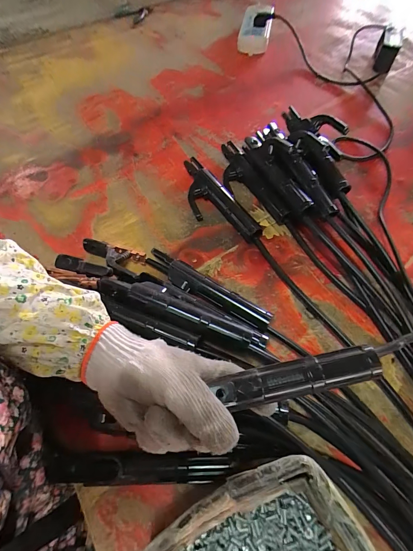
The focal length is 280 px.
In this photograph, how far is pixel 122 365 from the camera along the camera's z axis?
234 mm

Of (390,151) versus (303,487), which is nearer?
(303,487)

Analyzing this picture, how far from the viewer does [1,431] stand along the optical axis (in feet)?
0.690

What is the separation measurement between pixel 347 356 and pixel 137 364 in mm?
180

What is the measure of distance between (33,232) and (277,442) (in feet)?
1.468

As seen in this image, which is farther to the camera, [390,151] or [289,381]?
[390,151]

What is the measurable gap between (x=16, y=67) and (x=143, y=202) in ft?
1.882

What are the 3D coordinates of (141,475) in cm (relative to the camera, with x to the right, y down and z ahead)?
(-6.5, 19.9, 27.8)

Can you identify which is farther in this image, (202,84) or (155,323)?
(202,84)

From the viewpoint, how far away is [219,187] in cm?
45.9

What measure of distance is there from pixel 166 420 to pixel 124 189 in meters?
0.406

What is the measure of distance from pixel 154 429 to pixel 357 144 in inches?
23.27

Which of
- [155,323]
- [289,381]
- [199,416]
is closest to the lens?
[199,416]

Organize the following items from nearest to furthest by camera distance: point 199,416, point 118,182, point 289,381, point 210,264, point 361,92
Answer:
1. point 199,416
2. point 289,381
3. point 210,264
4. point 118,182
5. point 361,92

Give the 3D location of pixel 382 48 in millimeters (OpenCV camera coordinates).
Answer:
(411, -532, 654)

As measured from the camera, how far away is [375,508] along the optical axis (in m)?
0.265

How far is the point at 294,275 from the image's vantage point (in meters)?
0.406

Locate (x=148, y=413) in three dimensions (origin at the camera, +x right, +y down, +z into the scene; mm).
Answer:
(-46, 109, 220)

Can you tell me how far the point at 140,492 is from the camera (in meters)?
0.292

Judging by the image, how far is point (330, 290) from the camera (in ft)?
1.296

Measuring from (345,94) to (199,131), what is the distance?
1.128ft

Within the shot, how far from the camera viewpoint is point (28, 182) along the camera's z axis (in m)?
0.509

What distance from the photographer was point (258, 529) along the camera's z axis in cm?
25.8
